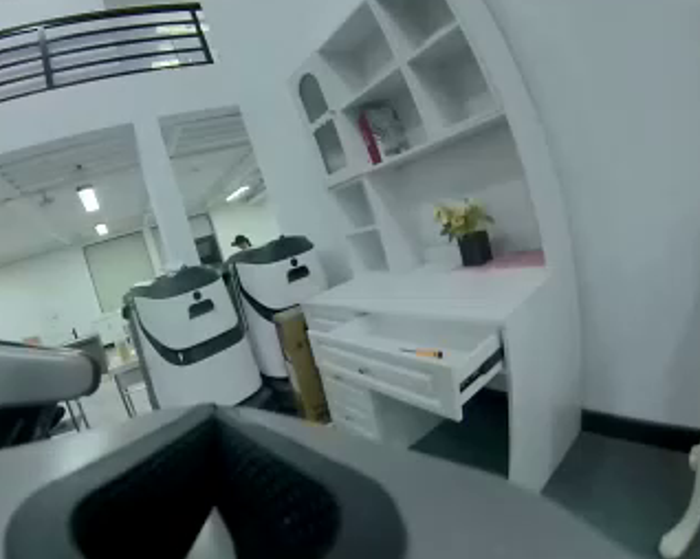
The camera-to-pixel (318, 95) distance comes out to 5.1 feet.
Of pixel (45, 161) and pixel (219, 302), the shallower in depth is pixel (219, 302).
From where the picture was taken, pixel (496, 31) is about 3.5 feet away.
